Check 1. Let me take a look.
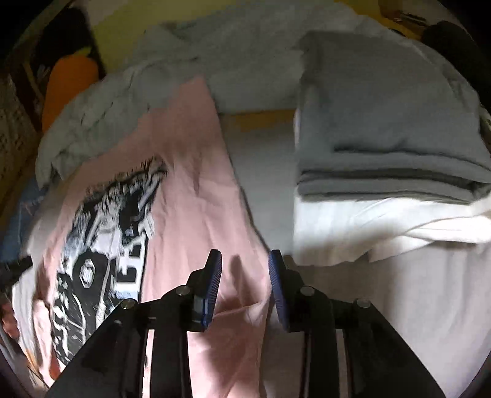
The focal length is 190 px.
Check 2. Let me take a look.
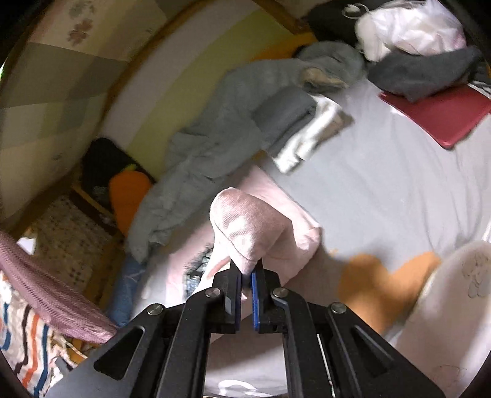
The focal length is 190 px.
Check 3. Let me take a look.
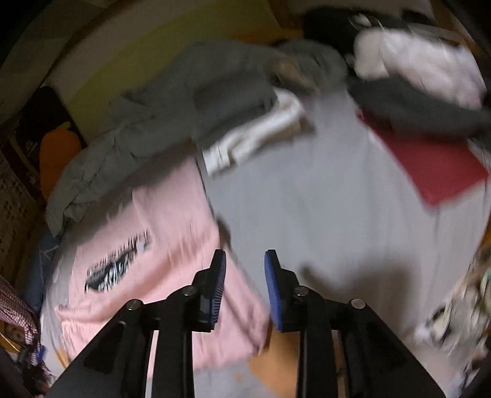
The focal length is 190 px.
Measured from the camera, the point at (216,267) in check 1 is 105 millimetres away.
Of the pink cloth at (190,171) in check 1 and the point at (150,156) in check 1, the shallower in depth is the pink cloth at (190,171) in check 1.
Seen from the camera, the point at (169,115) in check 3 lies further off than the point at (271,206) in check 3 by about 296 millimetres.
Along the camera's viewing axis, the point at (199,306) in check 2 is 69 millimetres out.
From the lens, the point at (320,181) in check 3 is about 228 millimetres away.
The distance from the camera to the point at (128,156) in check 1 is 331 millimetres.
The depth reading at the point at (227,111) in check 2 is 838 millimetres.
